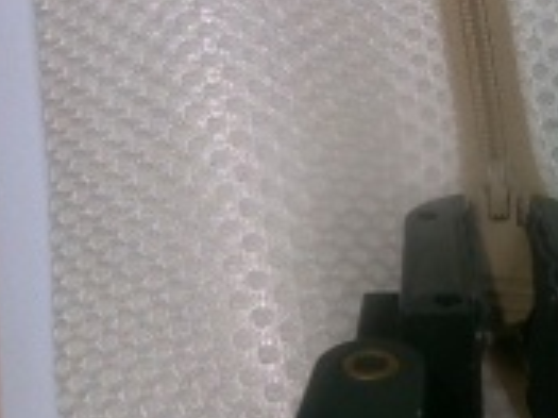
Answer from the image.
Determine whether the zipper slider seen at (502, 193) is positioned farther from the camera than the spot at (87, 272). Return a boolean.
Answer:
False
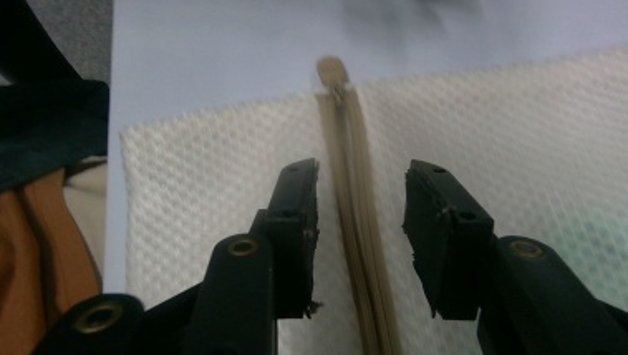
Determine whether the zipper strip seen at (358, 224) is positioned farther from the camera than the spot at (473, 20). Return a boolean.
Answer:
False
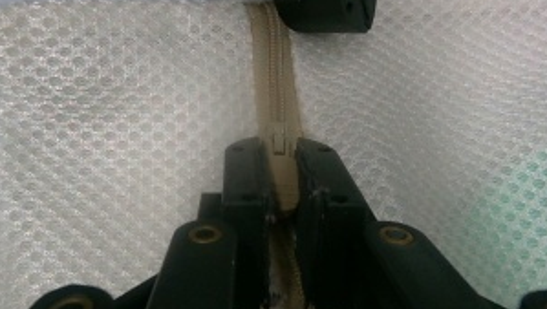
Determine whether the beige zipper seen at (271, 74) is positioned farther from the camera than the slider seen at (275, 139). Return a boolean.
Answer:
True
